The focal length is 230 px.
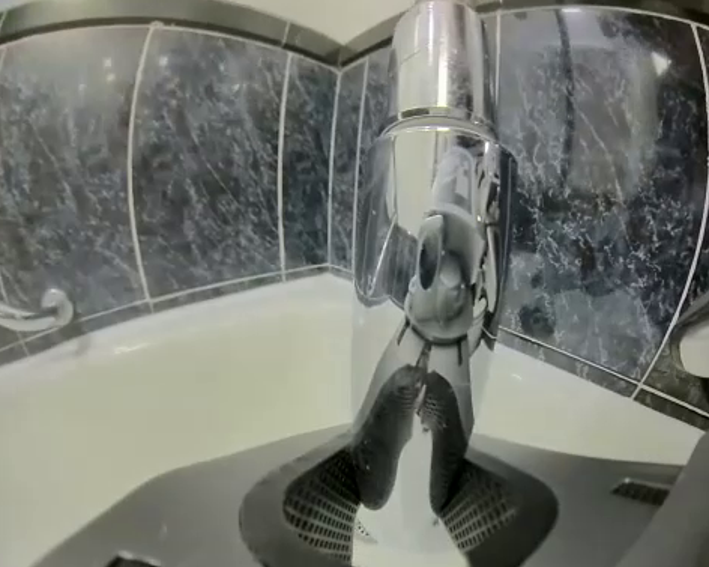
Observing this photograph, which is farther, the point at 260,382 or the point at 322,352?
the point at 322,352

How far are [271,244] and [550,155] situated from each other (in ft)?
1.39

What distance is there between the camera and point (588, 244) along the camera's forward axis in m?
0.15

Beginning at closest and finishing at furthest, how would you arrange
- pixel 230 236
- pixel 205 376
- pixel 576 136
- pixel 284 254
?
1. pixel 576 136
2. pixel 205 376
3. pixel 230 236
4. pixel 284 254

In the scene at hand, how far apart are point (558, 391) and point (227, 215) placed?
50.4 centimetres

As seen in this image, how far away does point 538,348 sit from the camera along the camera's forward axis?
0.666 feet

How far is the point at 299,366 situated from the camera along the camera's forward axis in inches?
10.10

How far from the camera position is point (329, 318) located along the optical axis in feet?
1.14

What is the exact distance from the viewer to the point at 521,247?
0.679ft

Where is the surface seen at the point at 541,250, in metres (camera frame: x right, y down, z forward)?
(0.193, -0.040, 0.191)

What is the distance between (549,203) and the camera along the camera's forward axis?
0.581 feet

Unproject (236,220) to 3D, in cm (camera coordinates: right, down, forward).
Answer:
(-19.3, -10.4, 36.0)

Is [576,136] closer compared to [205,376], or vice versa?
[576,136]

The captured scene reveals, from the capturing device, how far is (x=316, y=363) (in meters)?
0.26

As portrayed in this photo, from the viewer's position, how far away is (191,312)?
1.074 feet

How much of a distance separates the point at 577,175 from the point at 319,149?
0.41m

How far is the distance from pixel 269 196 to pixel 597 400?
53.9 centimetres
